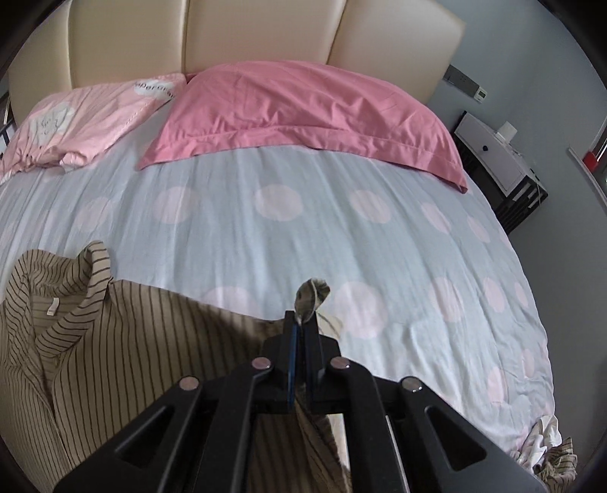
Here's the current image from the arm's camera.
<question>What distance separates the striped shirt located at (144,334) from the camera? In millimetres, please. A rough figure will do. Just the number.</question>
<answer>178</answer>
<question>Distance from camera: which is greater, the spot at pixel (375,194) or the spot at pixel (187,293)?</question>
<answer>spot at pixel (375,194)</answer>
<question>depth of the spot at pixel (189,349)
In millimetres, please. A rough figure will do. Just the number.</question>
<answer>188</answer>
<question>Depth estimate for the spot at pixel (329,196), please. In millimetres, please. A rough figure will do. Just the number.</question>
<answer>350</answer>
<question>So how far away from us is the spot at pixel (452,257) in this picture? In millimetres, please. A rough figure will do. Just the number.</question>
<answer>343</answer>
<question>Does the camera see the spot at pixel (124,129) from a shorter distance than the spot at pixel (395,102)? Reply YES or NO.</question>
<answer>YES.</answer>
